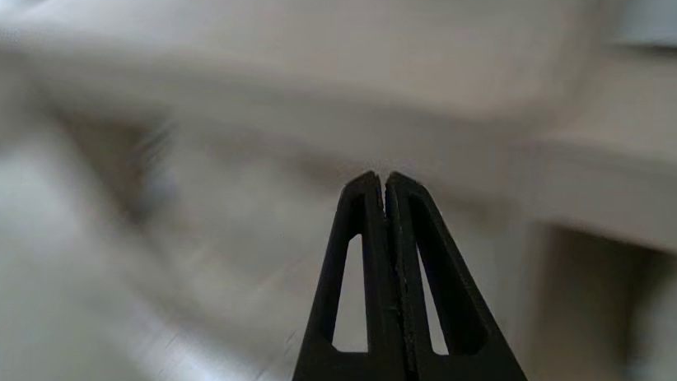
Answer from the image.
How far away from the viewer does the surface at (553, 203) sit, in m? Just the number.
0.453

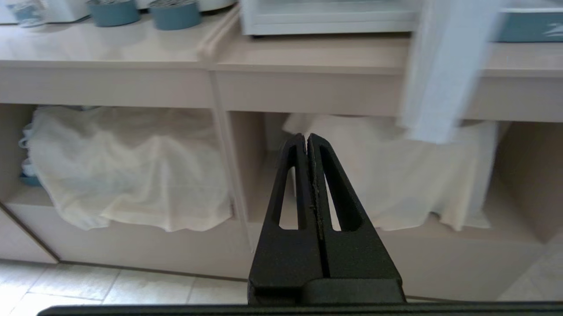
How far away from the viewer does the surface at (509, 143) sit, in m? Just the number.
0.917

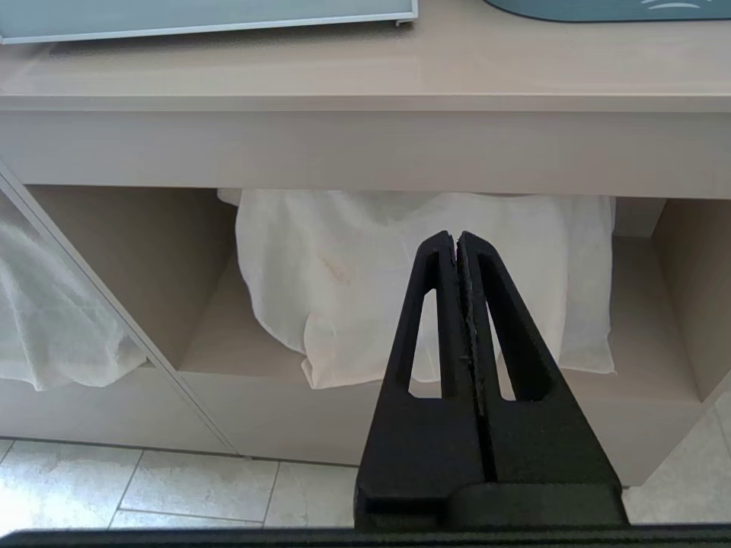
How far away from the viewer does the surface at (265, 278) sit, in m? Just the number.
0.727

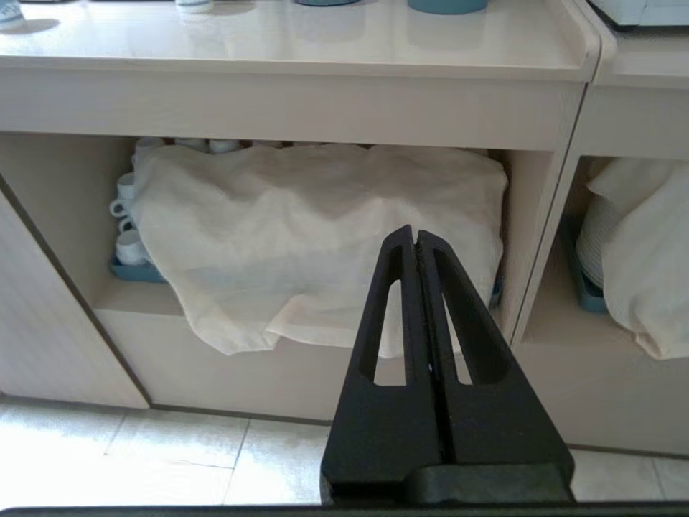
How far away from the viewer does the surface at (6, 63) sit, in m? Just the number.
0.615

